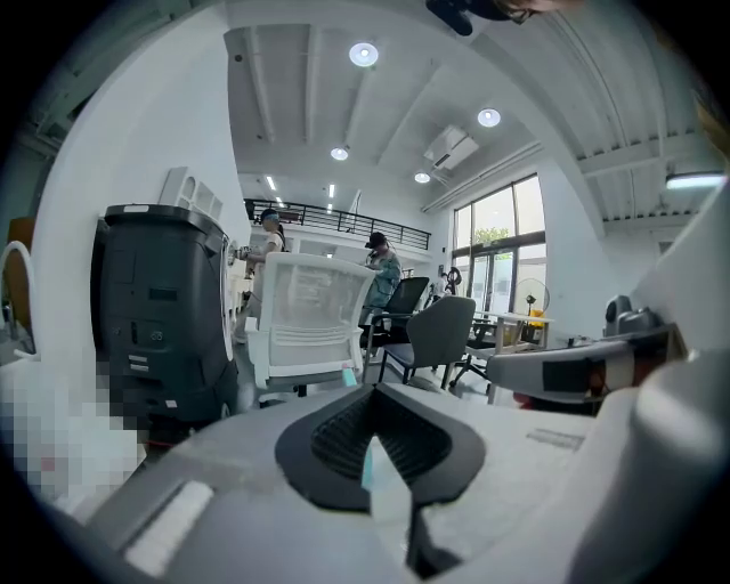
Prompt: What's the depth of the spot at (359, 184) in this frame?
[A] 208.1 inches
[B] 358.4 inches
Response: A

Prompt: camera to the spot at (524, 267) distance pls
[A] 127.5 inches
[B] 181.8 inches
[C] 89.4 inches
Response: A

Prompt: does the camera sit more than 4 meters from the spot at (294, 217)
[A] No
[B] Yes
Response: B

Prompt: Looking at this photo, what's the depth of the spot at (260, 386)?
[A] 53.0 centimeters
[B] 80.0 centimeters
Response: A

